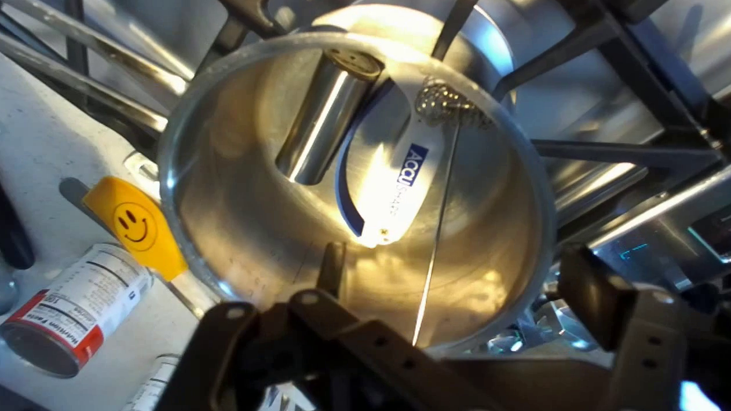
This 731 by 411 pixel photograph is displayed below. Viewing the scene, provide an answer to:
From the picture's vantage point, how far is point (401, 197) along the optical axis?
0.258 meters

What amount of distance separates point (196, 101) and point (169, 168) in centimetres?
3.6

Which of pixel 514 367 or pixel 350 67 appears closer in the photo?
pixel 514 367

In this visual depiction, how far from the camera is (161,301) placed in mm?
487

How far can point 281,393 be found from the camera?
0.473m

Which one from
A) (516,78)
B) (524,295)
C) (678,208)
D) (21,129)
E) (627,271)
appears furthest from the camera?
(21,129)

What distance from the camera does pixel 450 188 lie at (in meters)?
0.251

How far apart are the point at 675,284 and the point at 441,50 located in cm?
28.4

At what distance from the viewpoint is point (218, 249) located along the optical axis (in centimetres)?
22.5

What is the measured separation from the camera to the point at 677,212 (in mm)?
273

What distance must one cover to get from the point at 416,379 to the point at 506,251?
145mm

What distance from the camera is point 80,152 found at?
1.230ft

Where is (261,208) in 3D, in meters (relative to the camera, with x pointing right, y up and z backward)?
(-0.063, -0.002, -0.257)

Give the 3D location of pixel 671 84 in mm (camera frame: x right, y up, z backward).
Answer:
(177, 70, -245)

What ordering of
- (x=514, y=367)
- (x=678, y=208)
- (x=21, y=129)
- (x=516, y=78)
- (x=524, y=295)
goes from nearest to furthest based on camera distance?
(x=514, y=367), (x=524, y=295), (x=516, y=78), (x=678, y=208), (x=21, y=129)

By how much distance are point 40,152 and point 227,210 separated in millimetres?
264

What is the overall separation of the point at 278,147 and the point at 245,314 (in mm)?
169

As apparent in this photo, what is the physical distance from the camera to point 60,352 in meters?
0.374

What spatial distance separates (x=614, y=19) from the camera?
0.705ft

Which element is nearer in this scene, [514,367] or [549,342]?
[514,367]

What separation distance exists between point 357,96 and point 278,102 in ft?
0.157

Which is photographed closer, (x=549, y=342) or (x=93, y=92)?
(x=93, y=92)

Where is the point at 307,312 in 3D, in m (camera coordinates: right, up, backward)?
(-0.015, -0.028, -0.110)
